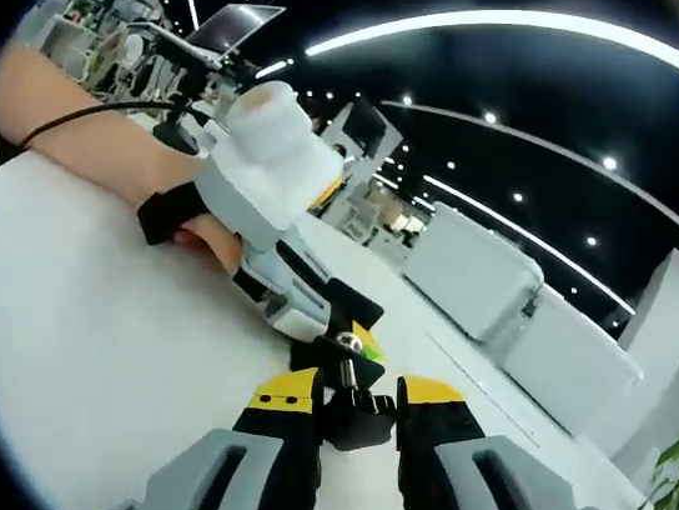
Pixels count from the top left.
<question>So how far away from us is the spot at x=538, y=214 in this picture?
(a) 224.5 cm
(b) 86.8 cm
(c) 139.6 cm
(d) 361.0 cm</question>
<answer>d</answer>
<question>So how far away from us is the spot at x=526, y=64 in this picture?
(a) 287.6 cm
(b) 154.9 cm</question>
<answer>b</answer>
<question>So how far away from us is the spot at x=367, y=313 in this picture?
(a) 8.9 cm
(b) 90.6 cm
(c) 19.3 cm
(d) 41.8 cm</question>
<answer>c</answer>
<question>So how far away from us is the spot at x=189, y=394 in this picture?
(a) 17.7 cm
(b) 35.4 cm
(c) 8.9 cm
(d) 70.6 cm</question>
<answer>c</answer>
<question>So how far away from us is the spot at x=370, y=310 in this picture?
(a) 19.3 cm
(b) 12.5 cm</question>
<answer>a</answer>
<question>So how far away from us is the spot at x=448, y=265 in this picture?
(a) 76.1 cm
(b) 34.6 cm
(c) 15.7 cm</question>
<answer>a</answer>
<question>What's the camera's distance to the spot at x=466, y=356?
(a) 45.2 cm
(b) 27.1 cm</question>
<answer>a</answer>
